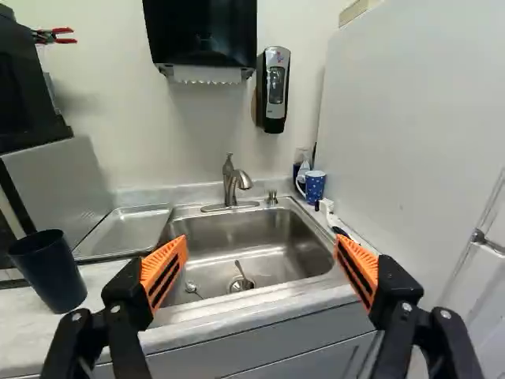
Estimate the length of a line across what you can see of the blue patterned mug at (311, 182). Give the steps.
Actual size ≈ 12.1 cm
Edges: (305, 174), (322, 195)
Size in the image = √((322 − 305)² + (195 − 174)²) = 27 px
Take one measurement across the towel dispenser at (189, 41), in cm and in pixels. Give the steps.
Actual size ≈ 28.9 cm
Edges: (149, 41), (256, 41)
Size in the image = 256 − 149 = 107 px
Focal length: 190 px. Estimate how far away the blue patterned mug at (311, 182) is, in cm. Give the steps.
Depth = focal length × actual size ÷ size in the image = 190 × 12.1 ÷ 27 = 85.1 cm
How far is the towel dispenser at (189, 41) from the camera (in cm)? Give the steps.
Depth = focal length × actual size ÷ size in the image = 190 × 28.9 ÷ 107 = 51.3 cm
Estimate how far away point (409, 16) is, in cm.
41.6
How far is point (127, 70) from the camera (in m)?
0.662
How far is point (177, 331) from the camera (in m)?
0.372
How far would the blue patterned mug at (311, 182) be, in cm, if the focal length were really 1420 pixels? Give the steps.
Depth = focal length × actual size ÷ size in the image = 1420 × 12.1 ÷ 27 = 636.4 cm
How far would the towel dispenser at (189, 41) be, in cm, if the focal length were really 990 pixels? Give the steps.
Depth = focal length × actual size ÷ size in the image = 990 × 28.9 ÷ 107 = 267.4 cm
